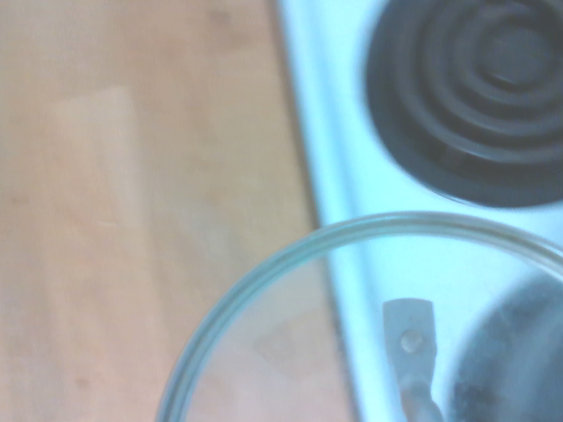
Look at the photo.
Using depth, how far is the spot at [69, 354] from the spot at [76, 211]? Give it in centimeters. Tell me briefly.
Approximately 8.8 cm.

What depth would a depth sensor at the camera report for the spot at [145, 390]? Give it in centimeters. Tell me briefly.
Roughly 35.3 cm from the viewpoint.

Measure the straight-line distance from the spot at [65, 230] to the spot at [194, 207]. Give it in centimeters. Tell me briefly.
About 8.4 cm.

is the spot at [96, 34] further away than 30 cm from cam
yes

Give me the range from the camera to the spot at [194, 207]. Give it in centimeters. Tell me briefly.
Around 36.9 cm.

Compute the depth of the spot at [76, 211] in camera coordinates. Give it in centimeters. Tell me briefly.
Approximately 37.9 cm.

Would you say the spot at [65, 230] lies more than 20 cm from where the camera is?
yes

